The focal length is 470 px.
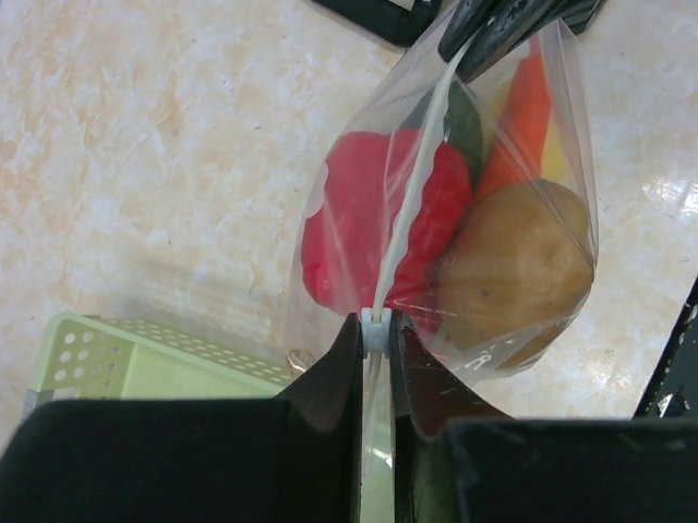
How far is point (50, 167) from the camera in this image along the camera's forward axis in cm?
48.2

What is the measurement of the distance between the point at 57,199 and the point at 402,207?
0.45 meters

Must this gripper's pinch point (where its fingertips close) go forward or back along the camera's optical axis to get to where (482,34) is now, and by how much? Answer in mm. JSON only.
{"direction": "back", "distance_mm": 28}

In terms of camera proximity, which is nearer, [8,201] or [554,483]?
[554,483]

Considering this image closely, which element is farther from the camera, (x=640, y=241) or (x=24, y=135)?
(x=24, y=135)

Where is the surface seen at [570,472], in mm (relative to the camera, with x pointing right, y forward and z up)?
(15, 30, -14)

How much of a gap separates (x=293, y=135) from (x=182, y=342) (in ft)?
0.63

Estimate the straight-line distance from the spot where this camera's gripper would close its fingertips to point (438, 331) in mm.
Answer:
58

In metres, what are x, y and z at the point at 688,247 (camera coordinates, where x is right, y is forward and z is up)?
(0.236, 0.309, 0.010)

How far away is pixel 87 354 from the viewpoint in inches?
15.38

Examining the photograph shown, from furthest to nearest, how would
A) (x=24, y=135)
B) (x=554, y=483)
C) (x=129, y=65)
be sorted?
(x=24, y=135)
(x=129, y=65)
(x=554, y=483)

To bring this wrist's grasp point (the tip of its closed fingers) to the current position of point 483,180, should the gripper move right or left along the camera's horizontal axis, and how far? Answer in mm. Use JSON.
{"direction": "right", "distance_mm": 47}

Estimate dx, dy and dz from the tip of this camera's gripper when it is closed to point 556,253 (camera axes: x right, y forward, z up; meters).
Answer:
(0.073, 0.035, 0.023)

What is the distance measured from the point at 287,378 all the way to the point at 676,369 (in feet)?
0.89

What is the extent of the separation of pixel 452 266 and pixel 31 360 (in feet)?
1.50

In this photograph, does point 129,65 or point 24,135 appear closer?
point 129,65

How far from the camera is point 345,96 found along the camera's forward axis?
39.2cm

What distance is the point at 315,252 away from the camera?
0.20 m

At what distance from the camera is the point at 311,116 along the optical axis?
40.1cm

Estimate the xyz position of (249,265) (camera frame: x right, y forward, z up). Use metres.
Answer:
(-0.084, 0.409, -0.003)

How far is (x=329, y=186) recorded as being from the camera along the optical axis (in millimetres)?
201

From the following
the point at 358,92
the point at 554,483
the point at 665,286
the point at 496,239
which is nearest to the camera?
the point at 554,483

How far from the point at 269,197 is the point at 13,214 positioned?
0.28 m

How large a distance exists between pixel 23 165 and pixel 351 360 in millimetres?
523

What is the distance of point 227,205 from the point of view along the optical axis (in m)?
0.42

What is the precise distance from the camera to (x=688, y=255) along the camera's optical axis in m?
0.31

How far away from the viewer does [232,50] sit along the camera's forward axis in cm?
42.9
